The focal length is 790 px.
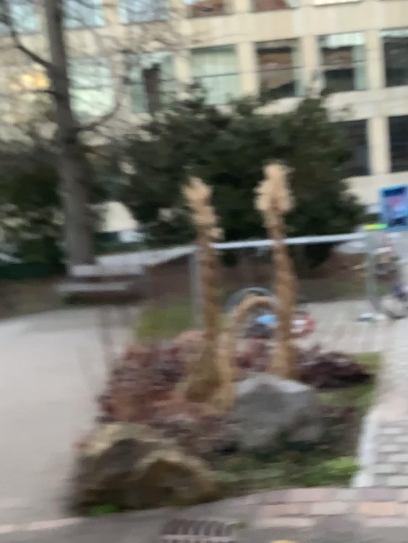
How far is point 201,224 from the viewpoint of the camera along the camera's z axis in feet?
16.2

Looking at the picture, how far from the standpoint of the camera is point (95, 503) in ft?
13.8

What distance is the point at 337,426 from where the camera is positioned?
481 cm

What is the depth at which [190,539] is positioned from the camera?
12.2ft

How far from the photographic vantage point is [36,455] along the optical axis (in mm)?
4892

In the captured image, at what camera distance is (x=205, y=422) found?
493 centimetres
